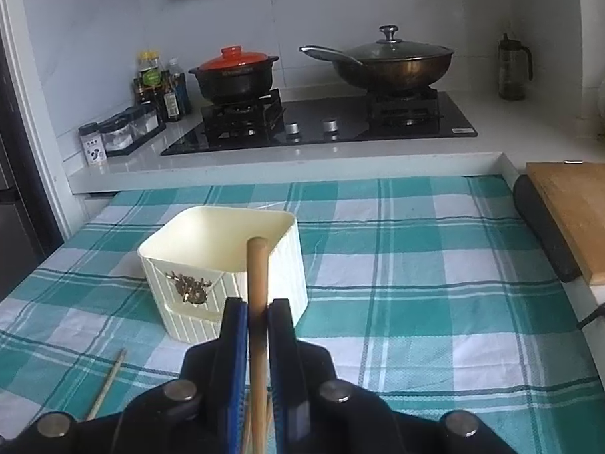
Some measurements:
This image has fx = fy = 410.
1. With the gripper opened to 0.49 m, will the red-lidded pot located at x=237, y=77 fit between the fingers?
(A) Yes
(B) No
A
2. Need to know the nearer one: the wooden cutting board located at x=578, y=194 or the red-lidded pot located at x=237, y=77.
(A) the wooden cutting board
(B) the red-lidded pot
A
